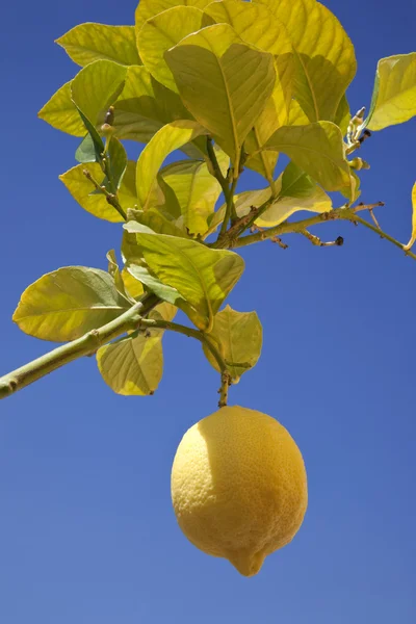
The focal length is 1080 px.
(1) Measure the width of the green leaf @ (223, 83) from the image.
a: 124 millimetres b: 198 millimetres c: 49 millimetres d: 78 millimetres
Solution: c
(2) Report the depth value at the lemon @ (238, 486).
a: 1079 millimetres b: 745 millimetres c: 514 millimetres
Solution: c
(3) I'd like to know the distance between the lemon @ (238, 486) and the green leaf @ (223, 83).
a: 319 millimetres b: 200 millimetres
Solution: b
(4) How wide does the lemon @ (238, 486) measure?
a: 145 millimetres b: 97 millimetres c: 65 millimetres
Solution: c
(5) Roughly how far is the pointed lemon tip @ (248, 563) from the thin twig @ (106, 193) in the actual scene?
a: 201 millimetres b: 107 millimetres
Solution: a
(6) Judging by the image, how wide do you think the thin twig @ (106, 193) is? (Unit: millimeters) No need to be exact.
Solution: 3 millimetres
